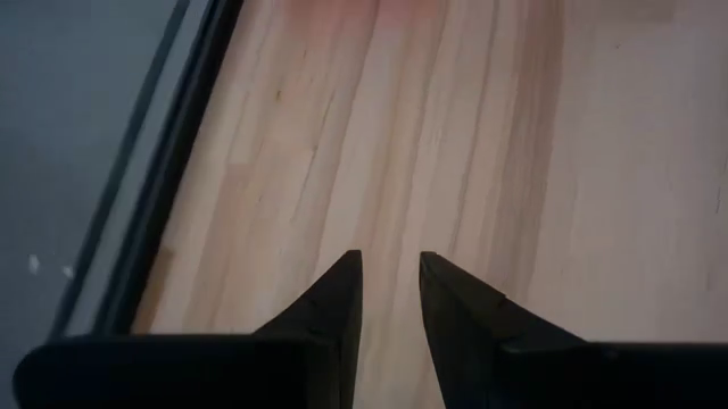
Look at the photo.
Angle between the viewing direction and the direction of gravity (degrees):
19
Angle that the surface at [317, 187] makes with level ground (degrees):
0
